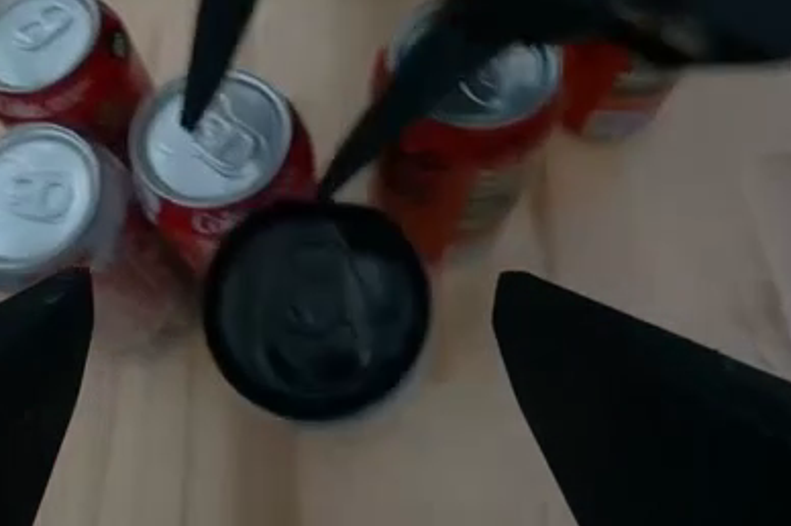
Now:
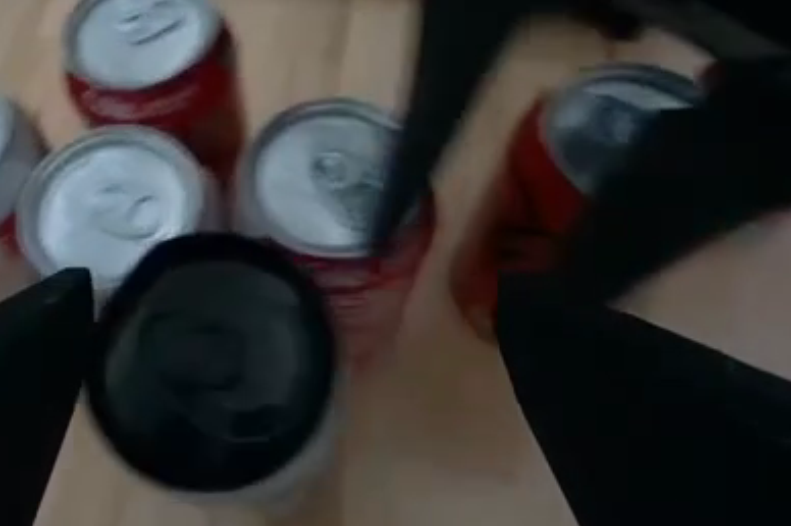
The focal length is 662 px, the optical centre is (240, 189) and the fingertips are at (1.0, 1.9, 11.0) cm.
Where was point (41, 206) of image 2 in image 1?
out of view
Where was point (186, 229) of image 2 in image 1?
[93, 203]
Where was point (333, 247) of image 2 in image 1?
[219, 197]
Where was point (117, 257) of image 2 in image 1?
[41, 238]
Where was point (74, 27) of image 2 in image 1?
out of view
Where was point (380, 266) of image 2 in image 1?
[260, 205]
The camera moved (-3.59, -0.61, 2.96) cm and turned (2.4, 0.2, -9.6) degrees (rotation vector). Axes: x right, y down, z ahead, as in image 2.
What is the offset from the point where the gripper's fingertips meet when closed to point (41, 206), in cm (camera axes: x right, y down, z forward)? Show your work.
Match in image 1: out of view, so can't triangulate
Depth by eye ≈ 19.8 cm
Right of the camera = (x − centre x) × depth ÷ focal length = (41 − 240) × 19.8 ÷ 662 = -6.0 cm
Down from the camera = (y − centre y) × depth ÷ focal length = (206 − 189) × 19.8 ÷ 662 = 0.5 cm
Offset = (right, down, depth) − fingertips = (-6.0, 0.5, 19.8) − (1.0, 1.9, 11.0) = (-7.0, -1.4, 8.8) cm
Between the fingers? no
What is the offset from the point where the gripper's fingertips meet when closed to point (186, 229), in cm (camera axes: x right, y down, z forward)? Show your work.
Match in image 1: (93, 203)
Lens distortion: small
Without the rotation = (93, 203) rotated by (-2.4, -0.2, 9.6) degrees = (88, 206)
Disparity in x = 88 − 186 = -98 px
Pixels from centre = 88 − 240 = -152 px
Depth = (focal length × move right − pixels from centre × move ahead) ÷ disparity = (662 × (-3.59) − (-152) × 2.96) ÷ (-98) = (-2376.58 − (-449.92)) ÷ (-98) = -1926.66 ÷ (-98) = 19.7 cm
Right of the camera = (x − centre x) × depth ÷ focal length = (186 − 240) × 19.7 ÷ 662 = -1.6 cm
Down from the camera = (y − centre y) × depth ÷ focal length = (229 − 189) × 19.7 ÷ 662 = 1.2 cm
Offset = (right, down, depth) − fingertips = (-1.6, 1.2, 19.7) − (1.0, 1.9, 11.0) = (-2.6, -0.7, 8.7) cm
Between the fingers? no
